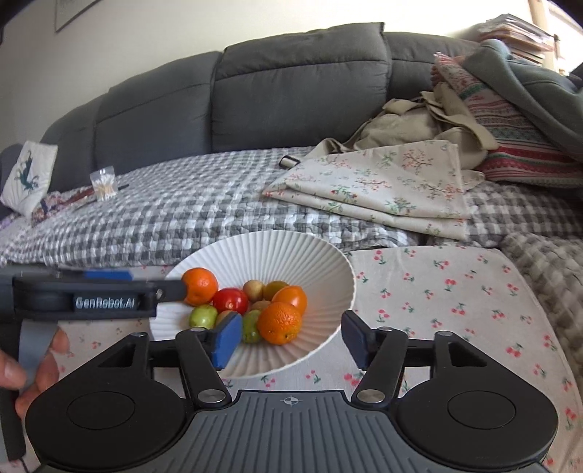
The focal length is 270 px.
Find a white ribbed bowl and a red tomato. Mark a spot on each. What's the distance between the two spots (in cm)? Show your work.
White ribbed bowl: at (321, 254), depth ≈ 31.1 cm
Red tomato: at (230, 299), depth ≈ 26.8 cm
Difference across the image ≈ 10.6 cm
Depth difference = 31.1 − 26.8 = 4.3 cm
Straight-line distance = √(difference across the image² + depth difference²) = √(10.6² + 4.3²) = 11.4 cm
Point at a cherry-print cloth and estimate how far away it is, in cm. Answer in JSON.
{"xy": [455, 291], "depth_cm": 25.9}
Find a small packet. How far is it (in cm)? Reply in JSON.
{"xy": [104, 183], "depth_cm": 56.8}
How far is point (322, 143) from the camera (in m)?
0.654
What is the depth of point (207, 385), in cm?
6.1
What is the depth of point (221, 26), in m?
0.811
